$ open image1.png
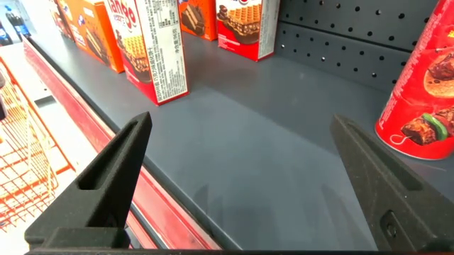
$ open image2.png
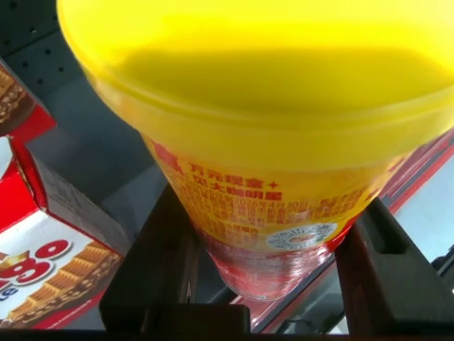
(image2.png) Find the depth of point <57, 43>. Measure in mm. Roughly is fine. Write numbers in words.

three hundred twenty-four millimetres

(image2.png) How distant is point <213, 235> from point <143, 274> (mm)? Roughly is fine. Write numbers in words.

eighteen millimetres

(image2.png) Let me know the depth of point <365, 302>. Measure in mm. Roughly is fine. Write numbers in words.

seventy-three millimetres

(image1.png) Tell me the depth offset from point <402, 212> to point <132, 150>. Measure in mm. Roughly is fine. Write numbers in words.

twenty-six millimetres

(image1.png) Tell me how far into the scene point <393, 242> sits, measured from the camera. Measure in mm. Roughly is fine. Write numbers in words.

seventy-seven millimetres

